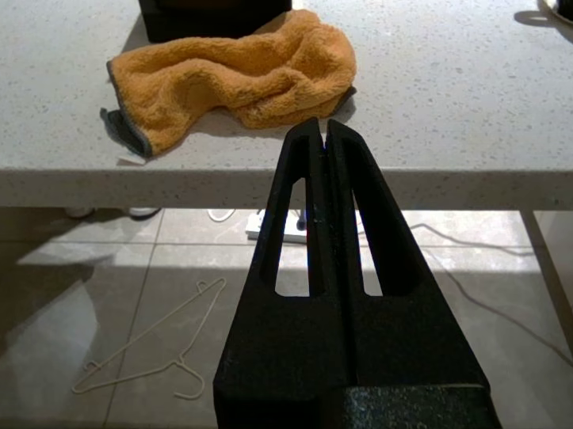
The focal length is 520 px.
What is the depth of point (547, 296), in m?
1.174
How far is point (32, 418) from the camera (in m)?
1.024
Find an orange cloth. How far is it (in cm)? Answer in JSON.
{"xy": [276, 74], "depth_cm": 34.9}
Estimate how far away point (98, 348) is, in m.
1.126
